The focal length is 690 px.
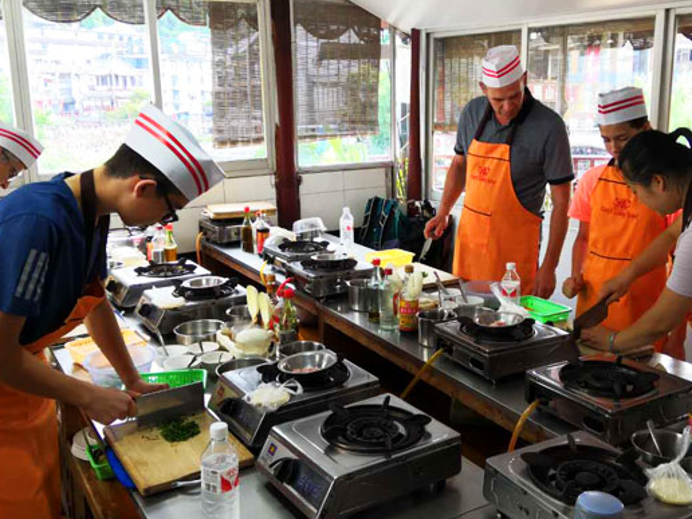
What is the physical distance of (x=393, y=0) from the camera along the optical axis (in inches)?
208

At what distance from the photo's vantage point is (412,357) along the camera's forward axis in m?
2.40

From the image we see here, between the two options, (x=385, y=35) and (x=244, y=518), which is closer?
(x=244, y=518)

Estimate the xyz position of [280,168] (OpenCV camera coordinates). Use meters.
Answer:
(-0.52, -0.74, 5.57)

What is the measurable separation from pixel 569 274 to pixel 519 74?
190cm

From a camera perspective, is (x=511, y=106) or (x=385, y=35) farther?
(x=385, y=35)

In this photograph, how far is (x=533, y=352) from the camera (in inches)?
84.8

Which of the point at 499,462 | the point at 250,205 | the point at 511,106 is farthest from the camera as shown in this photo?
the point at 250,205

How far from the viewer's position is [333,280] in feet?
10.3

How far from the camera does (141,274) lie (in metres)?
3.41

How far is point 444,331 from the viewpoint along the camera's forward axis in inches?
90.2

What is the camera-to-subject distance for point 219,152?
5.44m

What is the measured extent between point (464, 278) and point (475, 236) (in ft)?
0.83

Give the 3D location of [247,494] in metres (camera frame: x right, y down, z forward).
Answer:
(-0.23, 0.55, 1.64)

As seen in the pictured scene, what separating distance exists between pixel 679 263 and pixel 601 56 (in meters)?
2.93

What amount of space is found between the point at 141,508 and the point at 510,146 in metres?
2.39

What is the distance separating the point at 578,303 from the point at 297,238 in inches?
74.5

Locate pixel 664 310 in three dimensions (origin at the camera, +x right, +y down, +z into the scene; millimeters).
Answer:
(937, 150, 1996)

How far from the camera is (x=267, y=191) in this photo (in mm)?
5569

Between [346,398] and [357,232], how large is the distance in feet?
13.8

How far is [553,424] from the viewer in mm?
1842

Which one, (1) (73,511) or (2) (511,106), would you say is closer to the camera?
(1) (73,511)

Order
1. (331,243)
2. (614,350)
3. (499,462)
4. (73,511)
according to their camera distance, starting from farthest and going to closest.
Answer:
(331,243) > (73,511) > (614,350) > (499,462)
